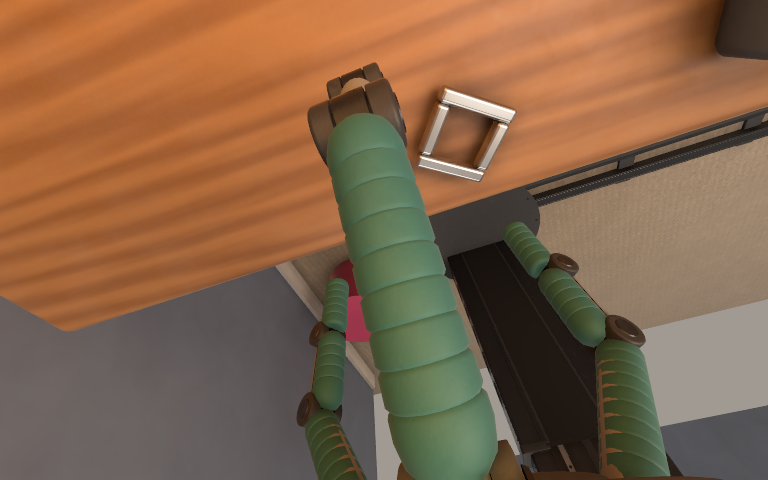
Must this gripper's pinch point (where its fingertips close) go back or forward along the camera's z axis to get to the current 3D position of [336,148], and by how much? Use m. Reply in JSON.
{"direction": "back", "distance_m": 0.123}

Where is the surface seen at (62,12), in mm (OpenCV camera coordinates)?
(-174, -123, 155)

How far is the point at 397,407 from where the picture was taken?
1.58 inches

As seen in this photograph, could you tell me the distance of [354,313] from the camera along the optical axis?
3.984 feet

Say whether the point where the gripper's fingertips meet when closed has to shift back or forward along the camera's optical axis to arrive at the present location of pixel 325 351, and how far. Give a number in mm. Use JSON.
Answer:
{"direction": "back", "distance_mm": 20}

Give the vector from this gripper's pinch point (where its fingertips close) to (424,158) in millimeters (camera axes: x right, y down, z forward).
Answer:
(15, -44, 30)

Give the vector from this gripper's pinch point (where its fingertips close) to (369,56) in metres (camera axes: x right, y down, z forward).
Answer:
(-0.023, -0.100, 0.003)

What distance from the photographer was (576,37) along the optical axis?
18.1 centimetres

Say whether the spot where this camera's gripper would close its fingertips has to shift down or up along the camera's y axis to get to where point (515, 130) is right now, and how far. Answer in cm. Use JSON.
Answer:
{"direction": "up", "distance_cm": 6.7}

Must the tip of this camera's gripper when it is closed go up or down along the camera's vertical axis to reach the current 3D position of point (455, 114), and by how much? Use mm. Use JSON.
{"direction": "up", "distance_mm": 75}

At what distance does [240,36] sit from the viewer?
6.59 inches

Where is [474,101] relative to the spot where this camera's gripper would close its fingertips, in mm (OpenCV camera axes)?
(44, -75, 10)

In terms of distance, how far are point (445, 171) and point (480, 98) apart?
5.2 centimetres

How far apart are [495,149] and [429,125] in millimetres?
52

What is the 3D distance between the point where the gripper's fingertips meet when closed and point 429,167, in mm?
55

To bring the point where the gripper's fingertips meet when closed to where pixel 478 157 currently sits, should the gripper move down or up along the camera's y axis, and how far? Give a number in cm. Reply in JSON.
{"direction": "up", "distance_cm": 4.7}

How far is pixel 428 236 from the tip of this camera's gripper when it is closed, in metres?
0.13

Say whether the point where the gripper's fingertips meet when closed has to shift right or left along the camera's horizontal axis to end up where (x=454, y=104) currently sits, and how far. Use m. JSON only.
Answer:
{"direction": "right", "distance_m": 0.031}

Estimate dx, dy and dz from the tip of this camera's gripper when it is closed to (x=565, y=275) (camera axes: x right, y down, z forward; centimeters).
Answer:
(7.6, 3.2, -3.2)

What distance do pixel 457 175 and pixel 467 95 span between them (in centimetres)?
5.4
